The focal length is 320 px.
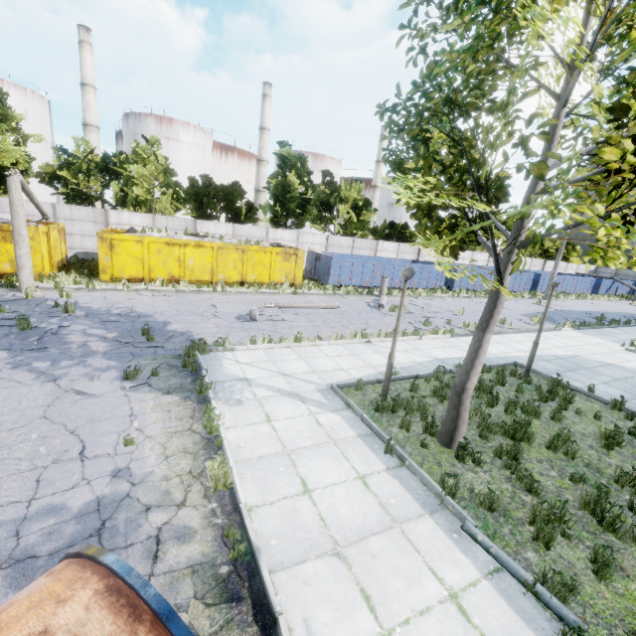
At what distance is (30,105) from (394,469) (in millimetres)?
61110

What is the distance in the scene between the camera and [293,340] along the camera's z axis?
11.3 metres

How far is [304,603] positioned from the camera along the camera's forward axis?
11.5 ft

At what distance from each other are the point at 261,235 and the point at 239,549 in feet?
84.2

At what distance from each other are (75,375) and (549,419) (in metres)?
11.9

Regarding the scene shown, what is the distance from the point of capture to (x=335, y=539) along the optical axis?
4.36m

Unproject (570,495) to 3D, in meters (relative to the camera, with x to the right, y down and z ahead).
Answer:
(4.53, 3.18, 5.70)

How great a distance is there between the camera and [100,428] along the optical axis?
595 cm

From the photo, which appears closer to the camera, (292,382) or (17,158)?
(292,382)

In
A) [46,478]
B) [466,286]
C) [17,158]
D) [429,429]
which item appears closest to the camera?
[46,478]

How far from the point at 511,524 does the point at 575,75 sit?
6731mm

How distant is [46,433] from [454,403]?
760cm

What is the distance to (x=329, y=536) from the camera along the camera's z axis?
14.4ft

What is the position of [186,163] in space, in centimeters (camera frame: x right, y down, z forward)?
(-2025, -2377, 4891)

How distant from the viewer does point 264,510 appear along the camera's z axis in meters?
4.66

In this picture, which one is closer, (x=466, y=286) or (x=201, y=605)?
(x=201, y=605)

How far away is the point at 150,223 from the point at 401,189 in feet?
79.4

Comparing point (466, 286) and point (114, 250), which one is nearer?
point (114, 250)

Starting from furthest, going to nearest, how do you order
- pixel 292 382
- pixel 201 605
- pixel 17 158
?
pixel 17 158
pixel 292 382
pixel 201 605

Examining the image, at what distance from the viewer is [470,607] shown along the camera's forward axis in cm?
372

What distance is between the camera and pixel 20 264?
43.5ft

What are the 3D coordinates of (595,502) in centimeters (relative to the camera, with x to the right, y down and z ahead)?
(466, 309, 534)

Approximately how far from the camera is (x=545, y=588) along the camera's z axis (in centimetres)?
389
